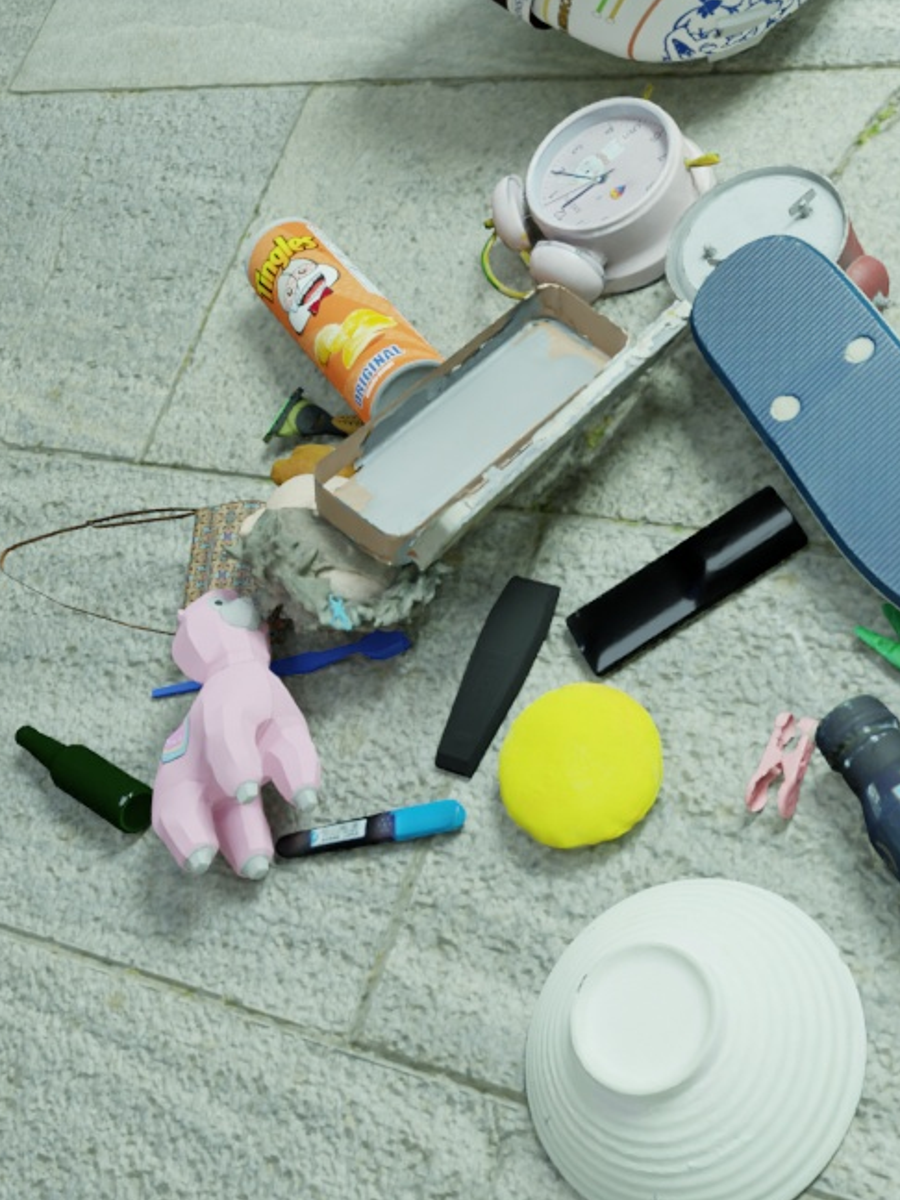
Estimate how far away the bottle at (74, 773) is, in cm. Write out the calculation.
Opposite edges: (16, 731), (151, 820)
True size ≈ 10.3 cm
Size in pixels = √((151 − 16)² + (820 − 731)²) = 162 px
Focal length ≈ 1700 px
Distance from the camera = focal length × true size ÷ size in pixels = 1700 × 10.3 ÷ 162 = 108.1 cm
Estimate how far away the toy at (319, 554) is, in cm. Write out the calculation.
Opposite edges: (249, 516), (409, 623)
True size ≈ 11.6 cm
Size in pixels = √((409 − 249)² + (623 − 516)²) = 192 px
Distance from the camera = focal length × true size ÷ size in pixels = 1700 × 11.6 ÷ 192 = 102.7 cm
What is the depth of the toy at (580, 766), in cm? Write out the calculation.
Opposite edges: (577, 682), (577, 848)
True size ≈ 9.0 cm
Size in pixels = 848 − 682 = 166 px
Distance from the camera = focal length × true size ÷ size in pixels = 1700 × 9.0 ÷ 166 = 92.2 cm
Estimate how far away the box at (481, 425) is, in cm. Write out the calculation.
Opposite edges: (369, 556), (687, 302)
True size ≈ 23.1 cm
Size in pixels = √((687 − 369)² + (556 − 302)²) = 407 px
Distance from the camera = focal length × true size ÷ size in pixels = 1700 × 23.1 ÷ 407 = 96.5 cm
